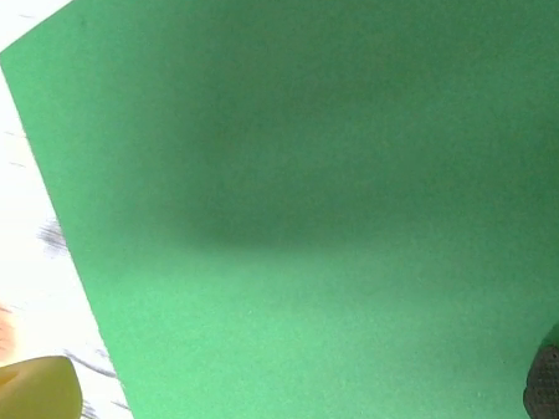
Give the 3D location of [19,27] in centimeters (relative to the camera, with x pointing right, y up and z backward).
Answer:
(-7.0, 4.9, -13.1)

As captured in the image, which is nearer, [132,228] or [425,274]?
[425,274]

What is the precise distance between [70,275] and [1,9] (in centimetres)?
7.5

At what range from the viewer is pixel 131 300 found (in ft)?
0.43

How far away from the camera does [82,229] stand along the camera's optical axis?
0.442ft

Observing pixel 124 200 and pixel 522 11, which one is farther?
pixel 124 200

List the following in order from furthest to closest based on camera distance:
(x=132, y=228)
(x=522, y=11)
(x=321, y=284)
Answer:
1. (x=132, y=228)
2. (x=321, y=284)
3. (x=522, y=11)

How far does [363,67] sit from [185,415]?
0.10 m

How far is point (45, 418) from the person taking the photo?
0.08m

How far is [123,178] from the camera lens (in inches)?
4.91

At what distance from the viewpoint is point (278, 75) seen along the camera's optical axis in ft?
0.33

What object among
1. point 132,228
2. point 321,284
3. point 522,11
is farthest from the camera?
point 132,228

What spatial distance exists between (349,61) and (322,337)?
0.06m

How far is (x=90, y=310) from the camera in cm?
14.0

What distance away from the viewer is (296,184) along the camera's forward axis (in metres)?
0.10

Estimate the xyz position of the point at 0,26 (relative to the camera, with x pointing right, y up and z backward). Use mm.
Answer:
(-76, 50, -134)

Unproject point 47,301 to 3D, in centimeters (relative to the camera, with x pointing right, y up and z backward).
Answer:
(-6.8, -2.7, -14.7)

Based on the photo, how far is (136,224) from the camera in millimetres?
126

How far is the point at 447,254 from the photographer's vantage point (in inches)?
3.66

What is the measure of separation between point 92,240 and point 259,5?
7.7 centimetres

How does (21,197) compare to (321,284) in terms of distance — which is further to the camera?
(21,197)

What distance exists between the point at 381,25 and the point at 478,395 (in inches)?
2.97

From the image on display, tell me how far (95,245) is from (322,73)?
0.08 meters
